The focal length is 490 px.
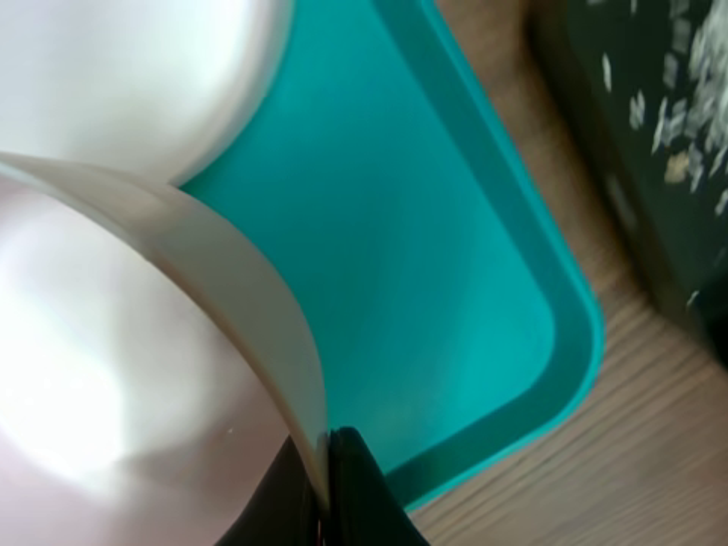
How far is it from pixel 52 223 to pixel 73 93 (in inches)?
4.19

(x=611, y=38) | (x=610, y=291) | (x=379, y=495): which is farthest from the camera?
(x=610, y=291)

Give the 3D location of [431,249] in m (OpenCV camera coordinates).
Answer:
(0.029, -0.010, 0.222)

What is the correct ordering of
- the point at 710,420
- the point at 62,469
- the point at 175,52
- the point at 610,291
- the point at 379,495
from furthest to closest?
the point at 710,420 > the point at 610,291 > the point at 175,52 > the point at 62,469 > the point at 379,495

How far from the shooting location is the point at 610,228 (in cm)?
22.8

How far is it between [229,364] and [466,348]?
14.2cm

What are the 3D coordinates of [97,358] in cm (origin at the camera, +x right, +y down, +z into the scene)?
(-6.7, 2.2, 11.9)

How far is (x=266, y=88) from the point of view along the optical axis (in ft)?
0.643

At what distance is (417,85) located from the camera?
0.204 meters

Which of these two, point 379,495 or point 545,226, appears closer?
point 379,495

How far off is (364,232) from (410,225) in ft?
0.066

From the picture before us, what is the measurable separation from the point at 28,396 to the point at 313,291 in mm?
123

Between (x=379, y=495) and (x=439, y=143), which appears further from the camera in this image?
(x=439, y=143)

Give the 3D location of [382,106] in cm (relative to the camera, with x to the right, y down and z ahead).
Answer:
(0.7, -6.9, 20.5)

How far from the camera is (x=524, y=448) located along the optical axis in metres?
0.256

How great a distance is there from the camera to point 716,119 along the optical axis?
22.0 cm

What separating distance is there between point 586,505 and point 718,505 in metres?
0.072

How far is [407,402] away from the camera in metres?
0.239

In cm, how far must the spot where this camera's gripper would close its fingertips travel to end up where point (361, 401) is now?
14.5

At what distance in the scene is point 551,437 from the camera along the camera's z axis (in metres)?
0.256

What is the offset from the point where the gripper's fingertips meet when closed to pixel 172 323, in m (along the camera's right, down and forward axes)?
(-0.039, -0.021, 0.024)

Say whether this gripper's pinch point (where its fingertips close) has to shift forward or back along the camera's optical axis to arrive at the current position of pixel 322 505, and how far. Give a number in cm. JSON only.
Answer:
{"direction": "back", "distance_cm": 2.5}

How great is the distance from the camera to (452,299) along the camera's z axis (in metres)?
0.229

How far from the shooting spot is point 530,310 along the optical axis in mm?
234

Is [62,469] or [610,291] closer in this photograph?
[62,469]

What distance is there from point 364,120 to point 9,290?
14.4cm

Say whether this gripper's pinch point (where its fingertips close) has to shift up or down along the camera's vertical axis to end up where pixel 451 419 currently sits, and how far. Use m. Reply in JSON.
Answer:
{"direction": "down", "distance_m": 0.037}
